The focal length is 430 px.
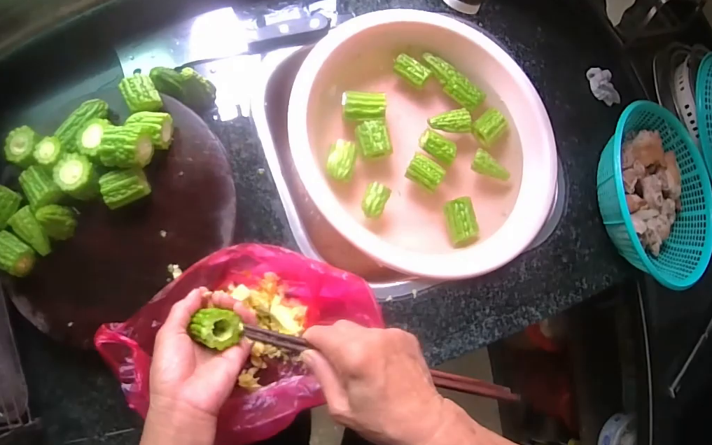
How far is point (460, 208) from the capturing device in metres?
0.572

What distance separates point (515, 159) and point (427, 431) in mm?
448

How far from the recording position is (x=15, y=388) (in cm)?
36.6

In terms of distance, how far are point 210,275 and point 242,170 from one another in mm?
133

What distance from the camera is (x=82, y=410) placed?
411mm

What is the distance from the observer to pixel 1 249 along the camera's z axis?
35.4cm

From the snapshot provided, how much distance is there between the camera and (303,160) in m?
0.506

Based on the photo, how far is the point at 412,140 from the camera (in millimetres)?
630

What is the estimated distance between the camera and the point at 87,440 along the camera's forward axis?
1.297 feet

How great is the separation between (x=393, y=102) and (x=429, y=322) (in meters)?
0.320

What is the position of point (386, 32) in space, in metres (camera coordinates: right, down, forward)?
(0.057, -0.266, 0.571)

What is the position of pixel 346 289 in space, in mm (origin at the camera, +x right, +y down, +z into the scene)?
(-9, 67, 437)

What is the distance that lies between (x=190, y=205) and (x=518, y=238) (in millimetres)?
407

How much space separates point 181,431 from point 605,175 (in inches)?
22.65

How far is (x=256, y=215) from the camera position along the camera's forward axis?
48.5 centimetres

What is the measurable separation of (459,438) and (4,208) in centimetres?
51.4

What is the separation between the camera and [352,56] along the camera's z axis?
58.1 centimetres

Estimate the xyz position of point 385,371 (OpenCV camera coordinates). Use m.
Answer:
(0.024, 0.101, 0.288)
